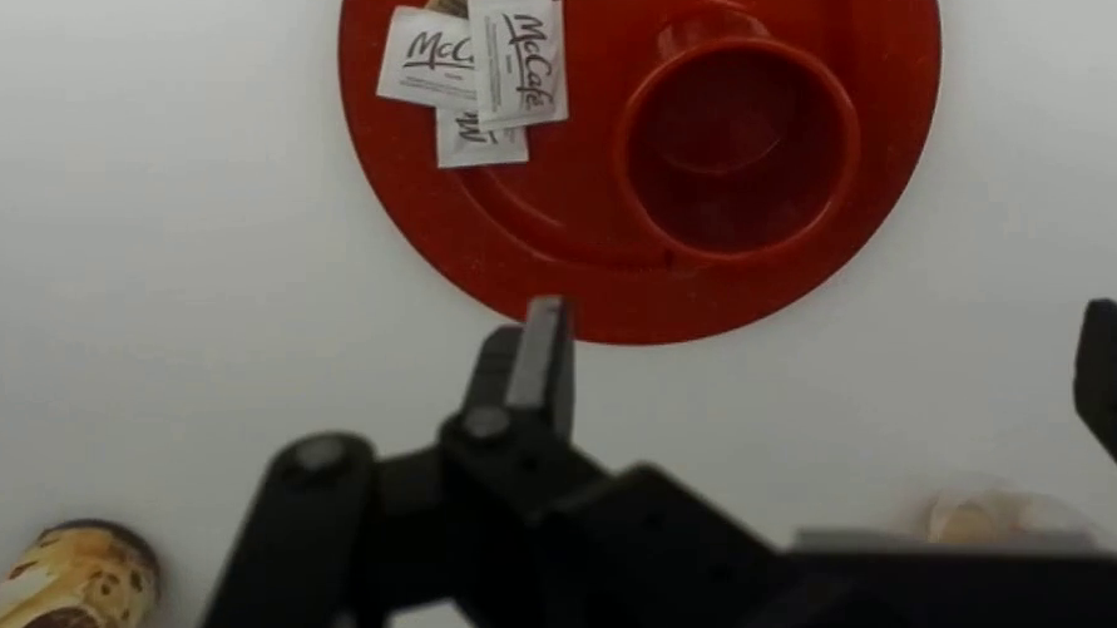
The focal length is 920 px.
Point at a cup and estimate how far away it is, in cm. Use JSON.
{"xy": [739, 123], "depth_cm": 41.9}
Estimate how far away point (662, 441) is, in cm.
50.2
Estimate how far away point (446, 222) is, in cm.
43.1
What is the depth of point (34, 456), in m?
0.51
